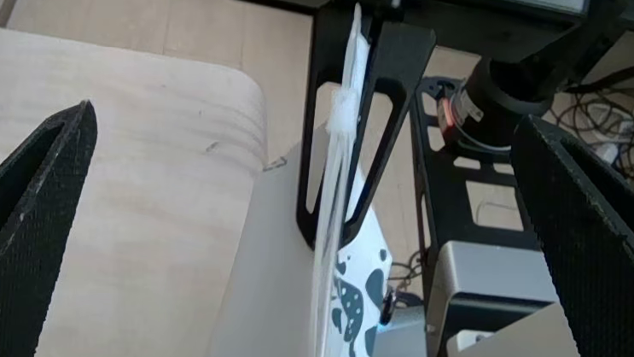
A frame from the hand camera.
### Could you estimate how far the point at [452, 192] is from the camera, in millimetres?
about 572 mm

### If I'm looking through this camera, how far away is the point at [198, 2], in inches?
about 54.3 in

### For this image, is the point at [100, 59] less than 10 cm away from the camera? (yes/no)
no

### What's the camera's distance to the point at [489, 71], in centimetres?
about 54.6 cm

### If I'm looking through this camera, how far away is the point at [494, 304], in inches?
about 20.3 in

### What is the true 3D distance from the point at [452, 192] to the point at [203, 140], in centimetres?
about 31.8 cm

